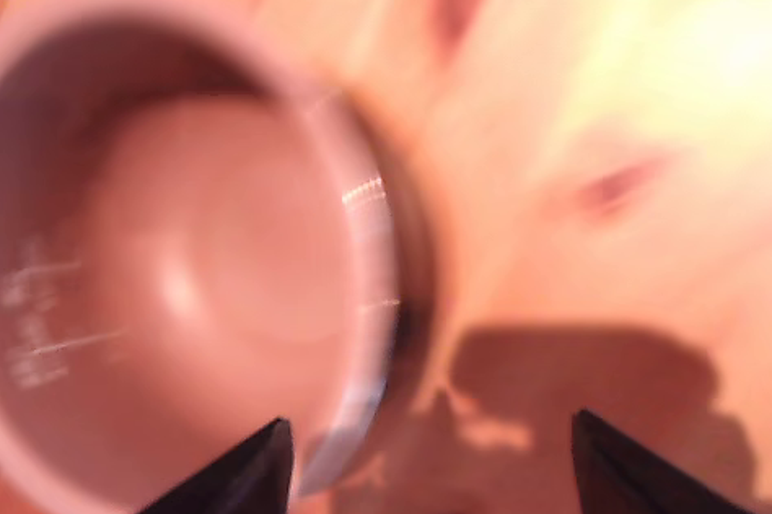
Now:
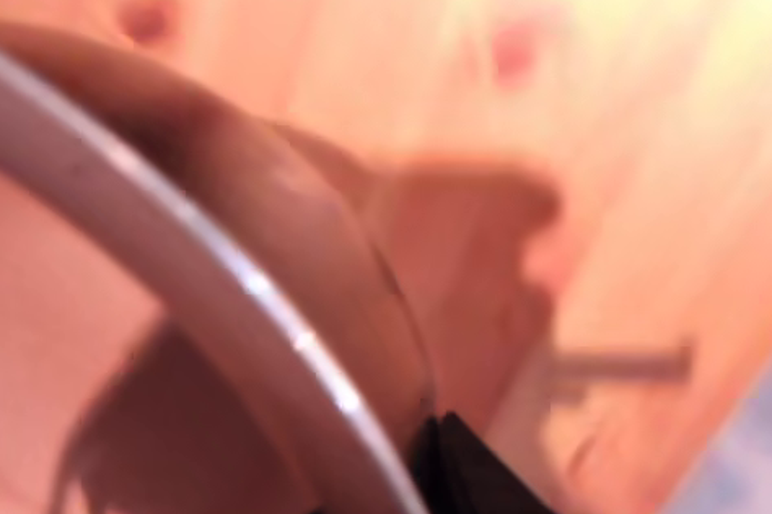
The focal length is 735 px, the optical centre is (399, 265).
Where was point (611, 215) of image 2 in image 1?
[748, 371]
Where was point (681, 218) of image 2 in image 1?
out of view
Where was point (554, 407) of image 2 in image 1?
out of view
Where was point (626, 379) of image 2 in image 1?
out of view
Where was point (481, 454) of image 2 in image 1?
on the gripper
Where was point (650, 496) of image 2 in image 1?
out of view
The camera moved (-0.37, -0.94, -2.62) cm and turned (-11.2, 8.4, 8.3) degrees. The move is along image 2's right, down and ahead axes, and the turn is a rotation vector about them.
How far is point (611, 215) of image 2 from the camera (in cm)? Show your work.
Match in image 1: (748, 371)
Lens distortion: small
Corrected for the turn = (748, 371) rotated by (11.2, -8.4, -8.3) degrees = (624, 184)
Parallax in y = 184 - 215 = -31 px
Pixels from centre = 184 - 265 = -81 px
Depth = (focal length · move down - pixels from centre · move ahead) / parallax = (735 · (-0.94) - (-81) · (-2.62)) / (-31) = (-690.9 - 212.22) / (-31) = -903.12 / (-31) = 29.1 cm
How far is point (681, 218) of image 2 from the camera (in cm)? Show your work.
Match in image 1: out of view, so can't triangulate
Estimated depth ≈ 29.3 cm
